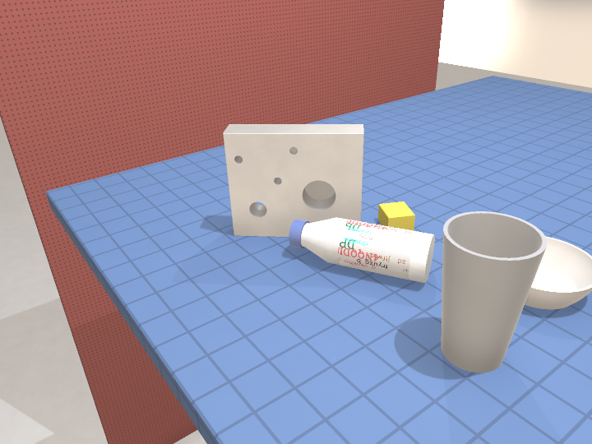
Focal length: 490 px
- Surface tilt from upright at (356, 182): 0 degrees
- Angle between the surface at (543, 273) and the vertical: 90 degrees
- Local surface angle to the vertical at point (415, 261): 21 degrees
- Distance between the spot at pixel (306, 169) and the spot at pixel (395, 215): 4.7 inches
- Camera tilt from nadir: 61 degrees
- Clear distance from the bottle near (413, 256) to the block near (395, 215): 1.9 inches
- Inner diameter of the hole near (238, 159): 0.4 inches
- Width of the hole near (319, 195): 1.5 inches
